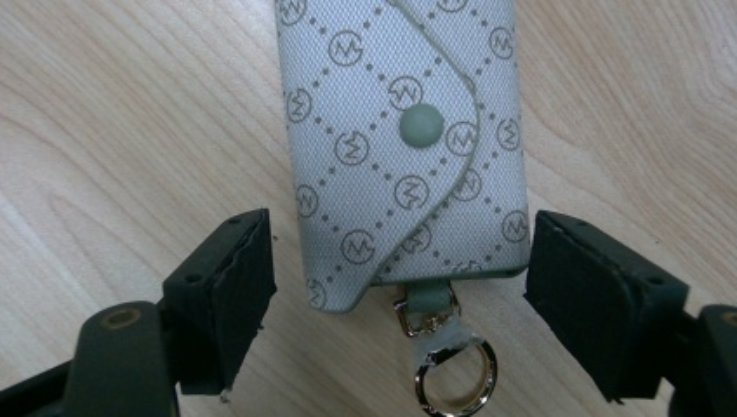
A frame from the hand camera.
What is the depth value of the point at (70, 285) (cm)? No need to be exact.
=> About 12 centimeters.
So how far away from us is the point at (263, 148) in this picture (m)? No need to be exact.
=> About 0.12 meters.
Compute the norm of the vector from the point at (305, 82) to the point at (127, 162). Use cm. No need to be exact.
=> It comes to 6 centimeters.
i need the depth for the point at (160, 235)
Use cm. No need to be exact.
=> The camera is 12 centimeters from the point at (160, 235).
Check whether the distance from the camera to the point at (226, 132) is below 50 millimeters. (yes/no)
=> no
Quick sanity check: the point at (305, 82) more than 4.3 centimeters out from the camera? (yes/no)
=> yes
